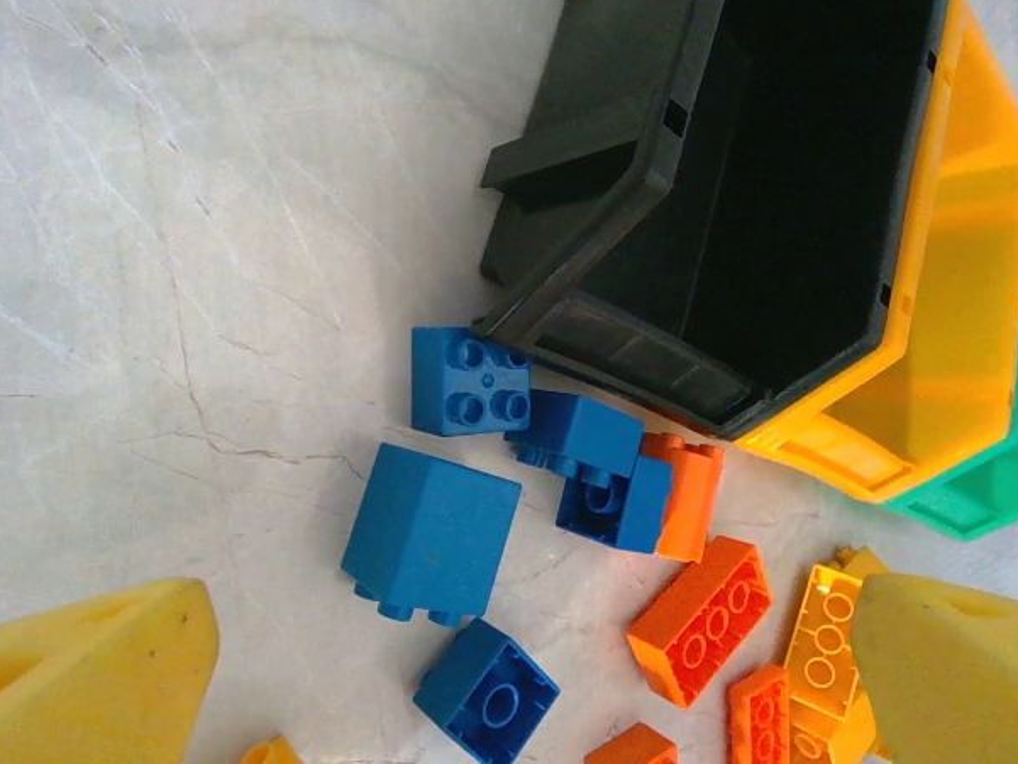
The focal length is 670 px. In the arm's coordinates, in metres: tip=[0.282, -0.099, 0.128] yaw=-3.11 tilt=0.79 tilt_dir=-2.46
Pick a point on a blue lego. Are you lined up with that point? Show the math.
Blue lego: at (486, 695)
Spot straight below the gripper: (272, 489)
Gap right in the image: about 0.055 m
Gap up in the image: about -0.066 m
Image right, in the arm's axes = (cos(yaw), sin(yaw)) = (cos(-3.11), sin(-3.11)) = (-1.000, -0.032)
Image up, in the arm's axes = (-sin(yaw), cos(yaw)) = (0.032, -1.000)
Move = gap right * image right + gap up * image up = 0.055 * (-1.000, -0.032) + (-0.066) * (0.032, -1.000) = (-0.057, 0.064) m
Goal = tip + move = (0.282, -0.099) + (-0.057, 0.064) = (0.225, -0.035) m
Distance to move = sqrt((-0.057)^2 + 0.064^2) = 0.086 m
Lined up (within 0.02 m)? 0.086 >= 0.02, so no
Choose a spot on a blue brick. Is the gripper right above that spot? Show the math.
Blue brick: at (471, 383)
Spot straight below the gripper: (272, 489)
Gap right in the image: about 0.051 m
Gap up in the image: about 0.027 m
Image right, in the arm's axes = (cos(yaw), sin(yaw)) = (cos(-3.11), sin(-3.11)) = (-1.000, -0.032)
Image up, in the arm's axes = (-sin(yaw), cos(yaw)) = (0.032, -1.000)
Move = gap right * image right + gap up * image up = 0.051 * (-1.000, -0.032) + 0.027 * (0.032, -1.000) = (-0.050, -0.029) m
Goal = tip + move = (0.282, -0.099) + (-0.050, -0.029) = (0.232, -0.128) m
Distance to move = sqrt((-0.050)^2 + (-0.029)^2) = 0.058 m
Lined up (within 0.02 m)? 0.058 >= 0.02, so no
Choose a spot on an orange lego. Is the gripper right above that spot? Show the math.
Orange lego: at (681, 641)
Spot straight below the gripper: (272, 489)
Gap right in the image: about 0.147 m
Gap up in the image: about -0.075 m
Image right, in the arm's axes = (cos(yaw), sin(yaw)) = (cos(-3.11), sin(-3.11)) = (-1.000, -0.032)
Image up, in the arm's axes = (-sin(yaw), cos(yaw)) = (0.032, -1.000)
Move = gap right * image right + gap up * image up = 0.147 * (-1.000, -0.032) + (-0.075) * (0.032, -1.000) = (-0.149, 0.070) m
Goal = tip + move = (0.282, -0.099) + (-0.149, 0.070) = (0.133, -0.029) m
Distance to move = sqrt((-0.149)^2 + 0.070^2) = 0.165 m
Lined up (within 0.02 m)? 0.165 >= 0.02, so no
